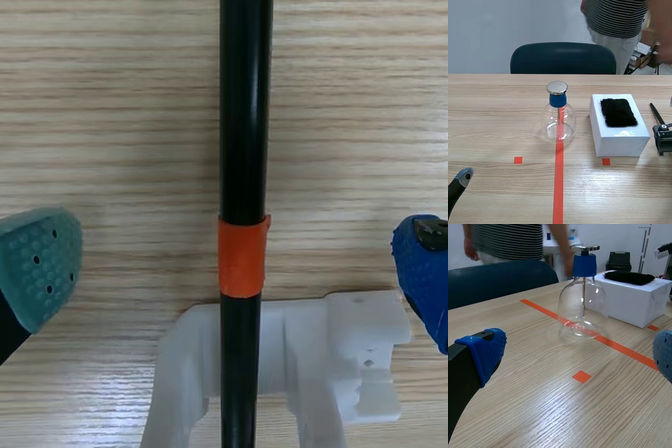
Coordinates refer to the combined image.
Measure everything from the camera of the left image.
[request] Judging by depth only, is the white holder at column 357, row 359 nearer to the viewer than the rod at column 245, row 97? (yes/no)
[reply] no
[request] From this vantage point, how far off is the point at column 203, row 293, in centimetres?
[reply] Around 15.6 cm.
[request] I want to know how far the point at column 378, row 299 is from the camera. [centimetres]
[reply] Approximately 14.6 cm.
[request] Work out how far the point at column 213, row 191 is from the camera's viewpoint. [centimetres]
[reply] 13.5 cm or so.
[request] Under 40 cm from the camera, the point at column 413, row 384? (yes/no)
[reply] yes
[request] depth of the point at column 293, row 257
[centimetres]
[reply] I'd say 14.7 cm.
